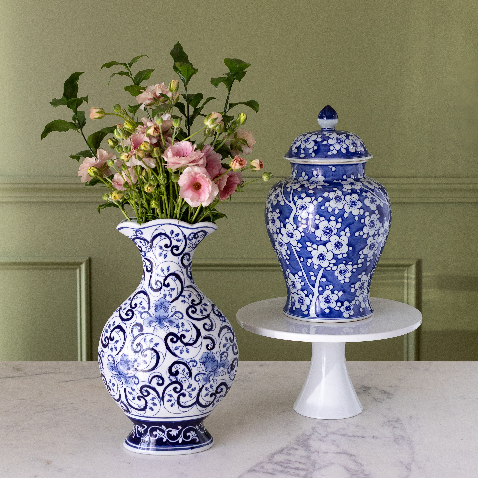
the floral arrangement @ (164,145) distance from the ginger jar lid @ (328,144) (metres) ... 0.3
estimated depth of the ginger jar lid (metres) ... 1.5
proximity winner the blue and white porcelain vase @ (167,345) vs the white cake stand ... blue and white porcelain vase
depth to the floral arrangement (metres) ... 1.3
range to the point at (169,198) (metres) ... 1.3
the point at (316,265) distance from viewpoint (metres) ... 1.4
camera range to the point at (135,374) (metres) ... 1.3
